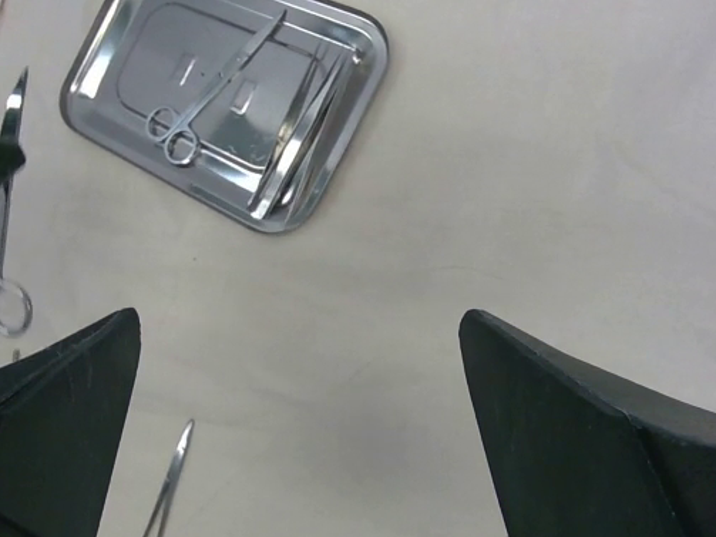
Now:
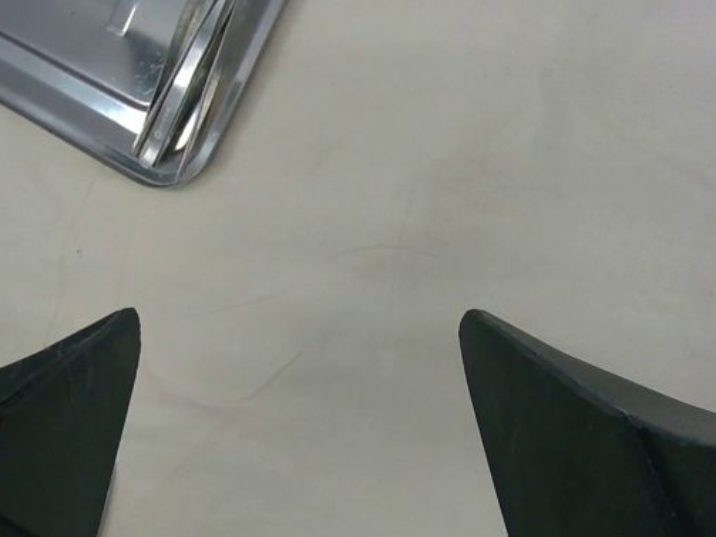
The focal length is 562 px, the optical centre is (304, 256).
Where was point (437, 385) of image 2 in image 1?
hidden
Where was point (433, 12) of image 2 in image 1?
[496, 96]
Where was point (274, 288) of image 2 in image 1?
[363, 317]
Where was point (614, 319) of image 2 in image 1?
[659, 343]
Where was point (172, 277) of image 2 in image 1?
[275, 308]
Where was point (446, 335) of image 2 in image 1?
hidden
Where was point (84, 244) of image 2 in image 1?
[200, 281]
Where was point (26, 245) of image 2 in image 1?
[149, 282]
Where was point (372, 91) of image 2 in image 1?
[447, 158]
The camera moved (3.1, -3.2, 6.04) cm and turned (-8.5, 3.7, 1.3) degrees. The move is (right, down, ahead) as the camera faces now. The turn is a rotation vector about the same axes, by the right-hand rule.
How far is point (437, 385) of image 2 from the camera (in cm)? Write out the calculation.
Same point in image 1: hidden, so can't triangulate
Depth by eye: about 27.9 cm
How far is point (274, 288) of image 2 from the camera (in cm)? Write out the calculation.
Same point in image 1: (363, 317)
Lens distortion: small
Without the rotation = (363, 317) rotated by (8.5, -3.7, -1.3) degrees = (327, 232)
Parallax in y = 232 - 288 = -56 px
Pixels from centre = 232 - 256 = -24 px
Depth = (focal length * move down - pixels from centre * move ahead) / parallax = (562 * (-3.2) - (-24) * 6.04) / (-56) = (-1798.4 - (-144.96)) / (-56) = -1653.44 / (-56) = 29.5 cm
